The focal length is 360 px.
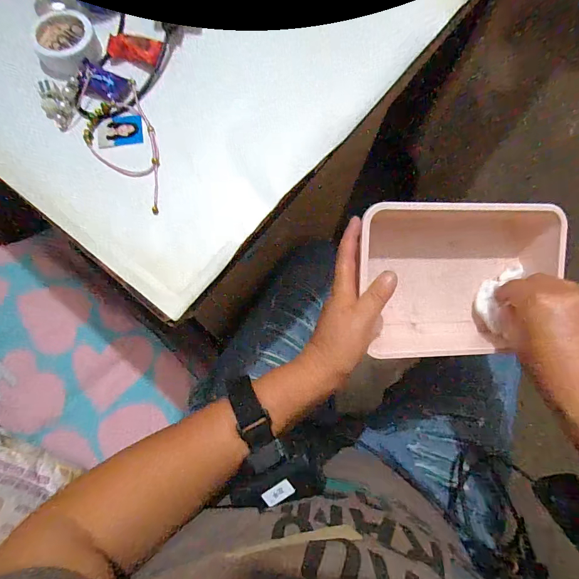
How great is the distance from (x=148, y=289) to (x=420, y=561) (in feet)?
0.872

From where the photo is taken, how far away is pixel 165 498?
0.903 feet

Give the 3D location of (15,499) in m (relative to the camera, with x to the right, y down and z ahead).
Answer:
(-0.288, 0.221, 0.381)

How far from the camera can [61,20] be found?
30.5 cm

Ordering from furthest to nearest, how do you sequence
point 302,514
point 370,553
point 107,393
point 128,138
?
1. point 107,393
2. point 128,138
3. point 302,514
4. point 370,553

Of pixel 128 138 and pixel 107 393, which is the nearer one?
pixel 128 138

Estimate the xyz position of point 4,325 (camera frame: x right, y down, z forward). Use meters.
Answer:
(-0.430, 0.054, 0.545)

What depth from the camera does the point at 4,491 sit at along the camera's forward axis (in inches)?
14.84

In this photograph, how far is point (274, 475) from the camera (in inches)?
11.02

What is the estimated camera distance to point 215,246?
0.939 ft

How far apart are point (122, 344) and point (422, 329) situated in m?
0.416

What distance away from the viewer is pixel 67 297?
1.796ft

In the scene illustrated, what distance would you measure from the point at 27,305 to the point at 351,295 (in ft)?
1.552

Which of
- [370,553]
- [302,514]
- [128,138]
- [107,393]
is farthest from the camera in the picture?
[107,393]

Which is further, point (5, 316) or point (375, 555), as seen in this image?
point (5, 316)

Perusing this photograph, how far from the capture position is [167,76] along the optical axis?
0.315m

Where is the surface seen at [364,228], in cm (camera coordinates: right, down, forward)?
(6.6, -5.3, 31.6)

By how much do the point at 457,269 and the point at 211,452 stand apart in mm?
302

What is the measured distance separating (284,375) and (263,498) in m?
0.093

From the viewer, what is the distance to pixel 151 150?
29.8 cm

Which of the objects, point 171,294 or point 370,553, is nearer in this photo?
point 370,553

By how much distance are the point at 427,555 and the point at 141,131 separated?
38.8cm

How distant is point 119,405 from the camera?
52.4cm
